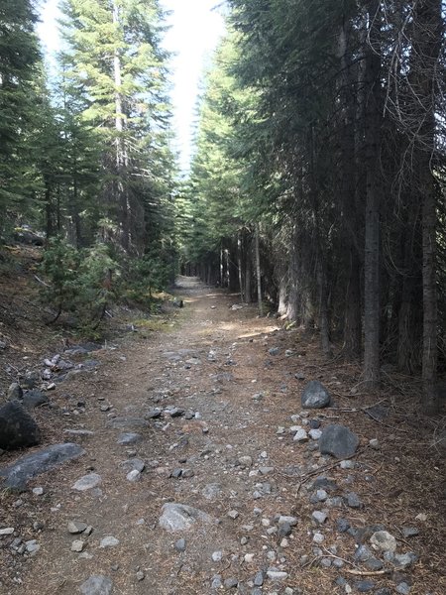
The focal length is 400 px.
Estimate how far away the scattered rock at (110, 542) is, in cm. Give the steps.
Opposite edges: (100, 543), (118, 540)
Actual size ≈ 17.3 cm
Apparent size = sqrt((118 - 100)^2 + (543 - 540)^2) = 18 px
Depth = focal length * actual size / apparent size = 400 * 17.3 / 18 = 384.4 cm
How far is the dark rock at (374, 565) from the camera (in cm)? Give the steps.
Opposite edges: (363, 563), (382, 563)
Actual size ≈ 15.7 cm
Apparent size = 382 - 363 = 19 px
Depth = focal length * actual size / apparent size = 400 * 15.7 / 19 = 330.5 cm
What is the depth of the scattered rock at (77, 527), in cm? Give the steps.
Opposite edges: (67, 527), (87, 527)
Actual size ≈ 19.1 cm
Apparent size = 87 - 67 = 20 px
Depth = focal length * actual size / apparent size = 400 * 19.1 / 20 = 382.0 cm
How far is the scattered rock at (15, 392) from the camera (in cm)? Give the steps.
Opposite edges: (15, 382), (15, 400)
Actual size ≈ 29.4 cm
Apparent size = 400 - 382 = 18 px
Depth = focal length * actual size / apparent size = 400 * 29.4 / 18 = 653.3 cm
